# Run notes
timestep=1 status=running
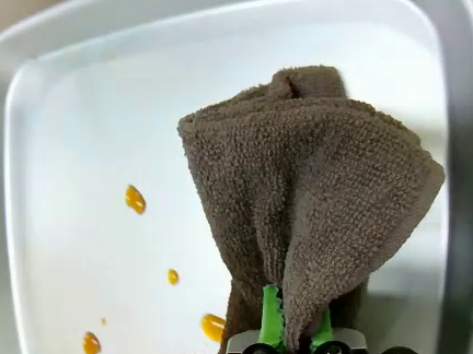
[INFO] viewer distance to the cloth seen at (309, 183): 11.5 cm.
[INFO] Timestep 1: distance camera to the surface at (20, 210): 23.9 cm.
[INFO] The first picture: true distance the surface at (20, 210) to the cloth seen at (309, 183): 20.7 cm.
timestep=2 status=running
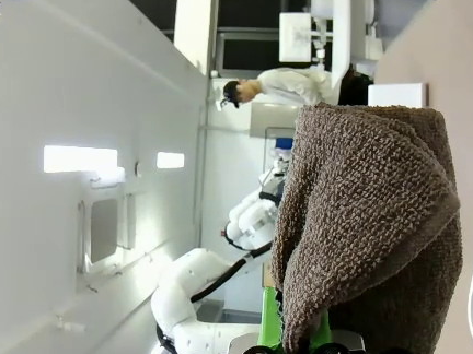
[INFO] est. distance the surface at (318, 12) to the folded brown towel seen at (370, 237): 514.1 cm.
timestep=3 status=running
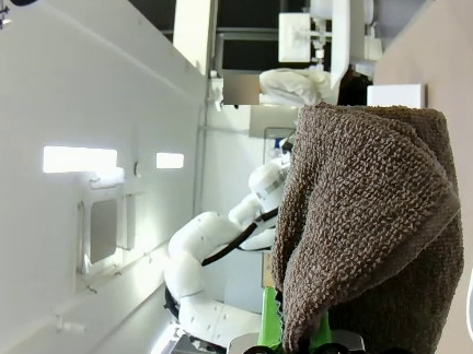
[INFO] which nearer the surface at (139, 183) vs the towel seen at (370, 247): The towel seen at (370, 247).
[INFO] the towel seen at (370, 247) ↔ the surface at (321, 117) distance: 4.7 cm.
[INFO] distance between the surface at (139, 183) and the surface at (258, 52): 296.0 cm.
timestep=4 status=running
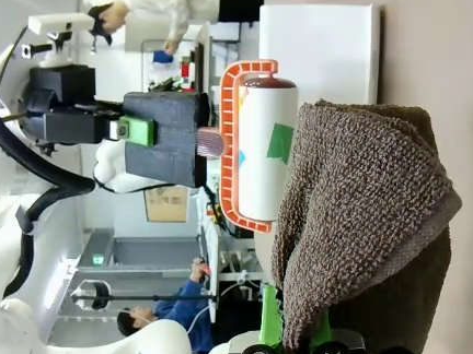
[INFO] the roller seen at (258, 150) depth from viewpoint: 27.5 cm.
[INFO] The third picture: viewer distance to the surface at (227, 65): 578.3 cm.
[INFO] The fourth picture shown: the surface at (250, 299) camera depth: 262.8 cm.
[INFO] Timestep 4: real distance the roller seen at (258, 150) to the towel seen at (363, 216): 16.9 cm.
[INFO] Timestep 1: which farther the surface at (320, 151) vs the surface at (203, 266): The surface at (203, 266).
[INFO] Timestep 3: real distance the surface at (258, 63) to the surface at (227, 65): 45.5 cm.
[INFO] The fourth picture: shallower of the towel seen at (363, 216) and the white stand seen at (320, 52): The towel.
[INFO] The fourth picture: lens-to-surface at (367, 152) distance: 11.5 cm.
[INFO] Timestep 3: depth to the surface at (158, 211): 437.6 cm.
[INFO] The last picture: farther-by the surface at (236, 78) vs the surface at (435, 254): 13.5 cm.
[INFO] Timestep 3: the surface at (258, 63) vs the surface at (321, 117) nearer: The surface at (321, 117).
